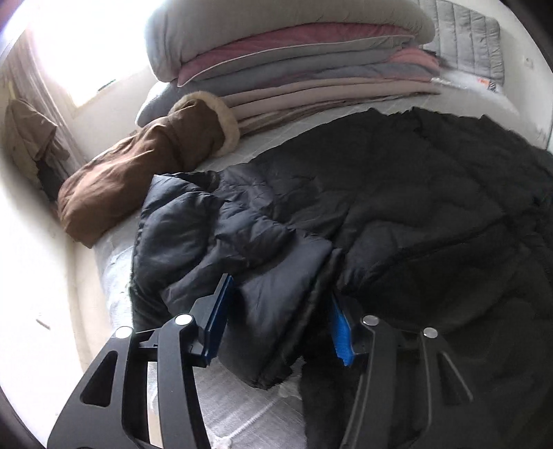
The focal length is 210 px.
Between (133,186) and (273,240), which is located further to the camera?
(133,186)

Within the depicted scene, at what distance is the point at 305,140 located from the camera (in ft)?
1.192

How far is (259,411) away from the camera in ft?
0.428

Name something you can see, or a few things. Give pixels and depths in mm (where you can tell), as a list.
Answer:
- brown jacket (24, 138)
- rolled brown fur-trimmed coat (145, 166): 372 mm
- large black padded coat (397, 214): 207 mm
- white mattress cover (235, 408): 135 mm

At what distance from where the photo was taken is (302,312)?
0.329ft

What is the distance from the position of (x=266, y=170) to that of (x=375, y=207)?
0.169 m

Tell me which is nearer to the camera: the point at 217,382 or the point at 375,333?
the point at 375,333

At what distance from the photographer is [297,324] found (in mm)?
99

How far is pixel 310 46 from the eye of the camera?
1.362 feet

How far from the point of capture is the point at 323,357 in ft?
0.466

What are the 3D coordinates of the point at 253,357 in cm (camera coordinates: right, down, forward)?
(-1.1, 6.8, 9.6)

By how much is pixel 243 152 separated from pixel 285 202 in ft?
0.825

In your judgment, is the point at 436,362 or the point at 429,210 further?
the point at 429,210

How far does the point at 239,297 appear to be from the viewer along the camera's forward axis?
116mm

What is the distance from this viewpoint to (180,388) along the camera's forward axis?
0.041 meters

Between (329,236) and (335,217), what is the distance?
2.8 centimetres

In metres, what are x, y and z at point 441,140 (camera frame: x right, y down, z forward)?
(0.315, -0.165, 0.288)

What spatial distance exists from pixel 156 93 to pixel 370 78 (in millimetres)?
650
